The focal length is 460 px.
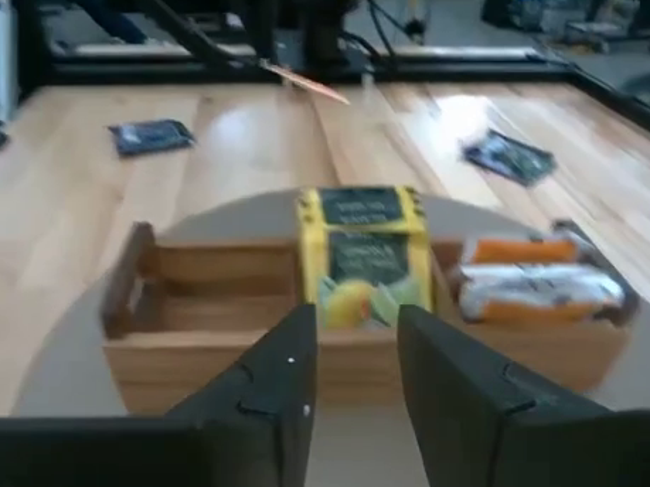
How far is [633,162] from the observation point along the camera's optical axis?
1.571 feet

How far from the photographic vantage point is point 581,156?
0.482 m

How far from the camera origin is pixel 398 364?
0.217 m

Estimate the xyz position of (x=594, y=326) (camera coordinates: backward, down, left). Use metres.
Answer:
(-0.216, 0.039, -0.126)

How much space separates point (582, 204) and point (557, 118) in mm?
208

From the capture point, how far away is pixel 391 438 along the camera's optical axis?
0.221m

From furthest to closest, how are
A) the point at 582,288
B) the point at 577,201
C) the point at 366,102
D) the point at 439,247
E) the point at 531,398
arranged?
the point at 366,102 → the point at 577,201 → the point at 439,247 → the point at 582,288 → the point at 531,398

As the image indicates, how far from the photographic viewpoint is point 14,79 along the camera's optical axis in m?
0.506

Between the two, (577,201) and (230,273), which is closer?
(230,273)

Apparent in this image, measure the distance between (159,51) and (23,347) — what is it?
50.0 cm

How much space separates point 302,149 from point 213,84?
0.214m

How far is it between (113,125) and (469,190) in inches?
13.99

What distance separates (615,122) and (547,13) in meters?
4.513

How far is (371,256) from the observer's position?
0.241 m

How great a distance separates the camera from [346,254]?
0.240 meters

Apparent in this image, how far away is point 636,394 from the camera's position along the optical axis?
0.813 ft

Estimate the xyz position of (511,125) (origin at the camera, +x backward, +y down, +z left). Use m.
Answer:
(-0.538, -0.138, -0.218)

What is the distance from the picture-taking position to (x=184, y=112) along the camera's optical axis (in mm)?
522

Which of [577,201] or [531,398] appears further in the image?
[577,201]

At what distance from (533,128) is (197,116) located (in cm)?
38.5

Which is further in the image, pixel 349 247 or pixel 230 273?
pixel 230 273

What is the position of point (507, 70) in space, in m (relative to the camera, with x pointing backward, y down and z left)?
(-0.659, -0.249, -0.262)

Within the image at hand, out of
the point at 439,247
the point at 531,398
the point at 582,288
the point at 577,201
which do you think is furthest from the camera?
the point at 577,201
